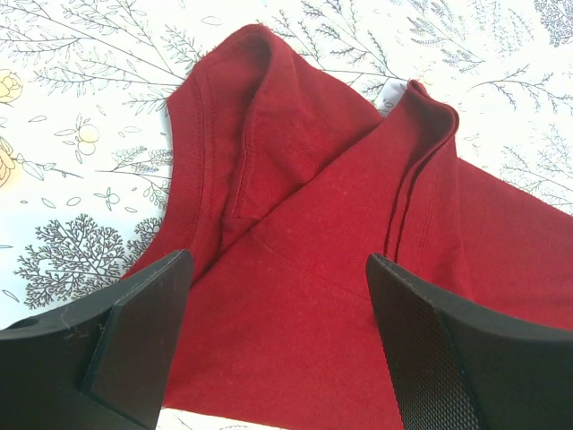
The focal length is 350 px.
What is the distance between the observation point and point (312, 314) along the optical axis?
0.225 m

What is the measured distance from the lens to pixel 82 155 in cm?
18.6

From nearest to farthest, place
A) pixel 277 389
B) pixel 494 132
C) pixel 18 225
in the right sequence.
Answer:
pixel 18 225, pixel 277 389, pixel 494 132

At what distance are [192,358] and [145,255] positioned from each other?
0.067 metres

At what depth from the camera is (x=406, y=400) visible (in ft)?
0.341

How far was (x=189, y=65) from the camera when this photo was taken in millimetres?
196

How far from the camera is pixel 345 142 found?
21.9 cm

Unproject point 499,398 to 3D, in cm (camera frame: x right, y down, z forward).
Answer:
(3.9, 3.2, 6.2)

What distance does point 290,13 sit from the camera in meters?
0.209

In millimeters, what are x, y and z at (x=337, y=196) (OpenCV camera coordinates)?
(36, -13, 217)

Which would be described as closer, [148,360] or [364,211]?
[148,360]

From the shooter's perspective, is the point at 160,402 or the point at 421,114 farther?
the point at 421,114

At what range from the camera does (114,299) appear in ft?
0.297

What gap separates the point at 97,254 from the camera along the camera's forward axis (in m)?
0.194

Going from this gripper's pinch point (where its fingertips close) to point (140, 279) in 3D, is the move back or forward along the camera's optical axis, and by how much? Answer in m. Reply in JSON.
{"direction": "back", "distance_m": 0.042}

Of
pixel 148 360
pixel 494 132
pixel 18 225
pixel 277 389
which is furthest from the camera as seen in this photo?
pixel 494 132

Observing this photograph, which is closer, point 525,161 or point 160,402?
point 160,402

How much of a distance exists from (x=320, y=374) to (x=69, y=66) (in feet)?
0.761

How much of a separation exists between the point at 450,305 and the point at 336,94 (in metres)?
0.160

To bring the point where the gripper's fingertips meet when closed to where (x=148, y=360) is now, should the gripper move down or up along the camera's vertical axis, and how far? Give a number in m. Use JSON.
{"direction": "down", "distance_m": 0.024}

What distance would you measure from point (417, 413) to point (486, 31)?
27.0 centimetres

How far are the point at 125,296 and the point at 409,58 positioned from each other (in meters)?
0.232

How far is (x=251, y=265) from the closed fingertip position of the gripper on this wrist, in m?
0.061

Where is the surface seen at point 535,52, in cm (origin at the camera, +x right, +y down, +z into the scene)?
(19.8, -12.8, 26.8)

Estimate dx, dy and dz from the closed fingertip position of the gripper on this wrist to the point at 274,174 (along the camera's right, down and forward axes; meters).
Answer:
(-0.002, -0.044, 0.057)

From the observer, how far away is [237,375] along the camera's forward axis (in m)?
0.214

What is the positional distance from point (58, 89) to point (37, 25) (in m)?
0.031
